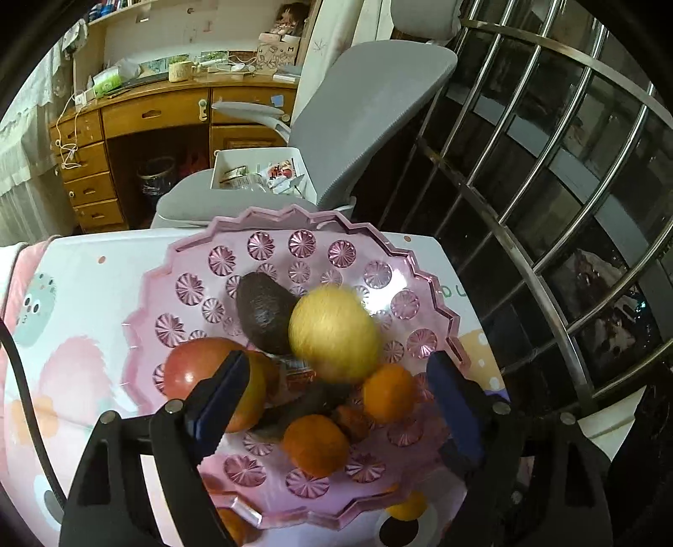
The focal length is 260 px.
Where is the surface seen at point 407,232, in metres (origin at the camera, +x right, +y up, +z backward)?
(0.201, 0.149, -0.691)

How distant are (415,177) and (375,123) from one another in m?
0.316

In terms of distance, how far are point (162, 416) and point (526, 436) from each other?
11.8 cm

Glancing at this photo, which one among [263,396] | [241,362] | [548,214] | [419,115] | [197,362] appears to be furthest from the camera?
[419,115]

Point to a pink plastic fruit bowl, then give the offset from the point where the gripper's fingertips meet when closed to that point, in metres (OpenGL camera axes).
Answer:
(404, 261), offset (0.070, 0.059, -0.123)

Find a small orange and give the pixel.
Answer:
(407, 507)

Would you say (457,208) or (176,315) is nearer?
(176,315)

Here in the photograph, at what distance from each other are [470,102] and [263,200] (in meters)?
0.483

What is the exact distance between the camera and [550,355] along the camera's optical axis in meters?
0.294

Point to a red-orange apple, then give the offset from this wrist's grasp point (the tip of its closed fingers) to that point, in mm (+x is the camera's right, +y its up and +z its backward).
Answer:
(198,366), offset (-75, -10, 6)

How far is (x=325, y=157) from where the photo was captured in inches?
18.98

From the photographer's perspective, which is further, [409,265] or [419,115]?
[419,115]

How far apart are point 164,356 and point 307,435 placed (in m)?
0.120

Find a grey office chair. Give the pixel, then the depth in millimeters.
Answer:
(370, 122), 362 millimeters

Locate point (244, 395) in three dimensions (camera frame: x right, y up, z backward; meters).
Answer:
(-0.052, -0.063, -0.133)

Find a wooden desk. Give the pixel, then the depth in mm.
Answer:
(147, 114), 615 mm

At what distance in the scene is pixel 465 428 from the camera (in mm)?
67

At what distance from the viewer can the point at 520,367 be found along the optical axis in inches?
13.88

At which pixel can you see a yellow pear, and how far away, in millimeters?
[337, 333], 169 millimeters

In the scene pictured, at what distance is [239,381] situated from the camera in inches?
3.78

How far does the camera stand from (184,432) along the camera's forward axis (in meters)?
0.061

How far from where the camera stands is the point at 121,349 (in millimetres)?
186

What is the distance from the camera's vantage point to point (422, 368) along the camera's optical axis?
21.1 cm
